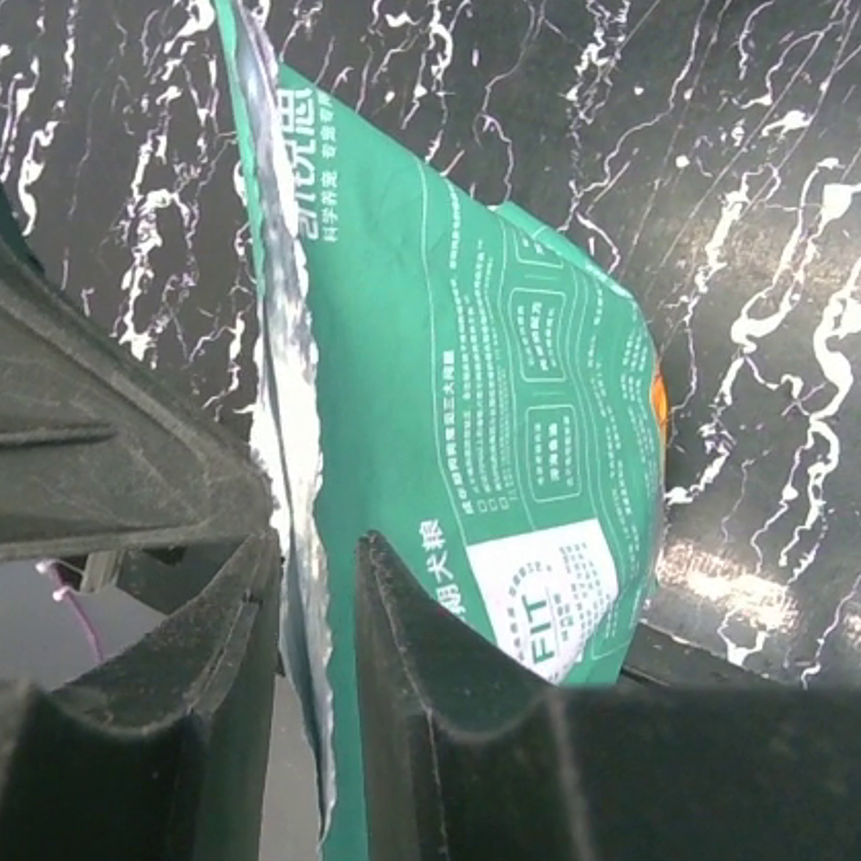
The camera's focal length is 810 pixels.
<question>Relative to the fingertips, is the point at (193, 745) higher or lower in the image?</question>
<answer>lower</answer>
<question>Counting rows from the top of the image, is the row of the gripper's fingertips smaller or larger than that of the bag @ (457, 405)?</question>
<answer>larger</answer>
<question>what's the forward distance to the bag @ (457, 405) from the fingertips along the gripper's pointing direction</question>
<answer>around 6.9cm</answer>
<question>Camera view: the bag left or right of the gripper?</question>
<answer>right</answer>
